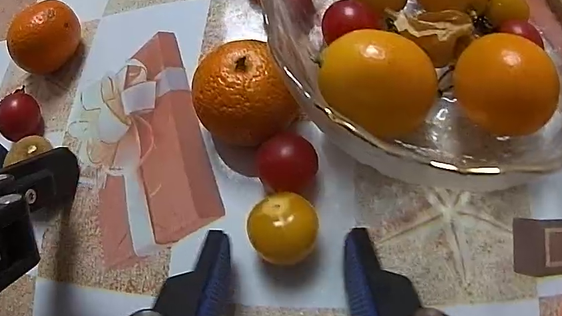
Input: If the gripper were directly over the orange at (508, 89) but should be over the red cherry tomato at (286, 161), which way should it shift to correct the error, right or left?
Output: Left.
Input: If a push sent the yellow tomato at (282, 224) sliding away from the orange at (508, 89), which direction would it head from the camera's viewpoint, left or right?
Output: Left.
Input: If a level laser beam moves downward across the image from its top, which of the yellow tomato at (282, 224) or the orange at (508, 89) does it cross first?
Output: The orange.
